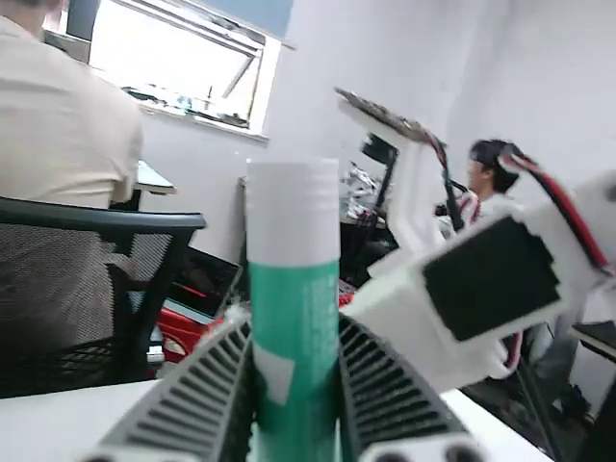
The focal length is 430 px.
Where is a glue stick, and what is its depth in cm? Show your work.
Position in the image: (294, 318)
Endpoints: (251, 309), (337, 309)
Span in pixels = 337 - 251 = 86 px
Physical span ≈ 2.1 cm
Distance = focal length · physical span / span in pixels = 430 · 2.1 / 86 = 10.5 cm
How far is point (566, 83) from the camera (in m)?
2.146
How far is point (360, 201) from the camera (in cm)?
221.5
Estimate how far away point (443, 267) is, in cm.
12.9
